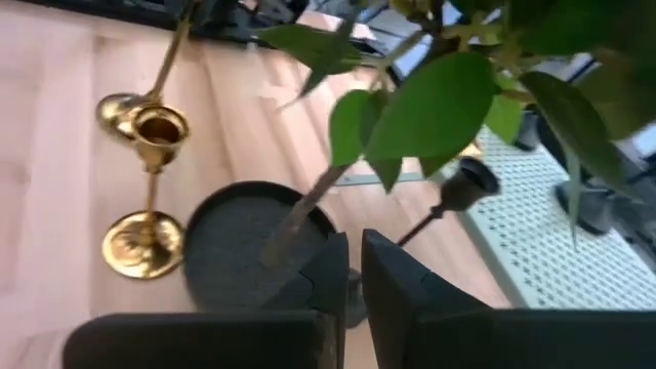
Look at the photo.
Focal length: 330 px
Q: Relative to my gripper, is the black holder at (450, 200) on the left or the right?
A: right
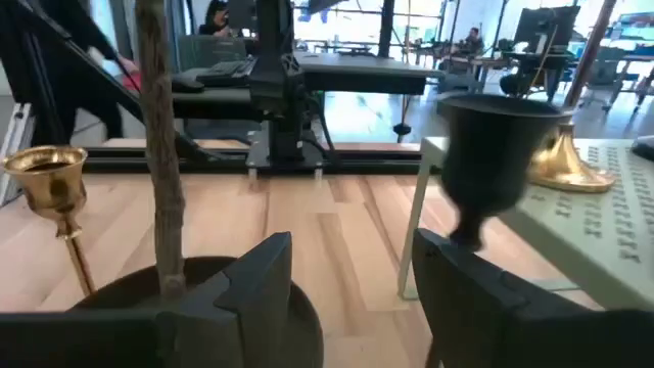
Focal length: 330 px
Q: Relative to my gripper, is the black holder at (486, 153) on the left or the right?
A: right
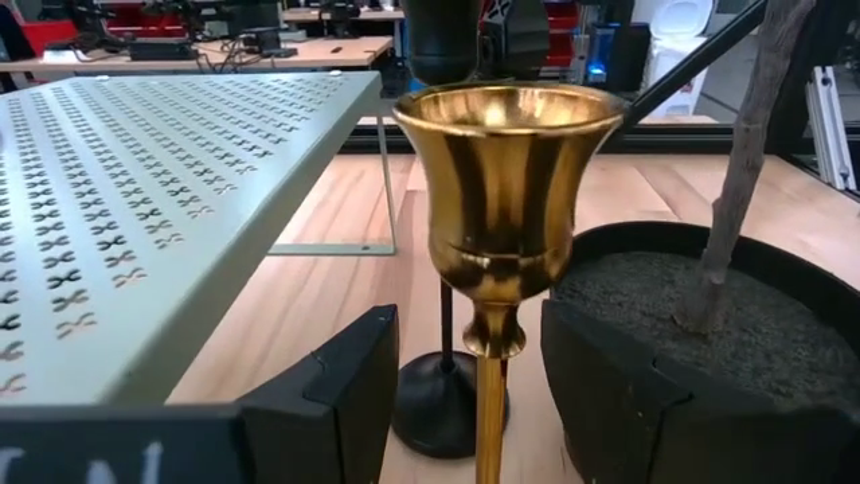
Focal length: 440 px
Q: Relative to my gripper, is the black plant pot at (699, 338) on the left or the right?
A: right
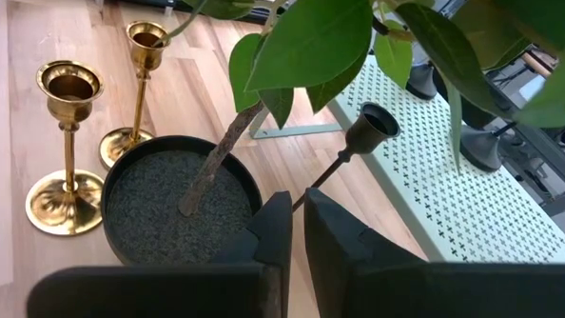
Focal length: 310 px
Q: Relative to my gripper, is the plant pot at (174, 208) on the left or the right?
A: left
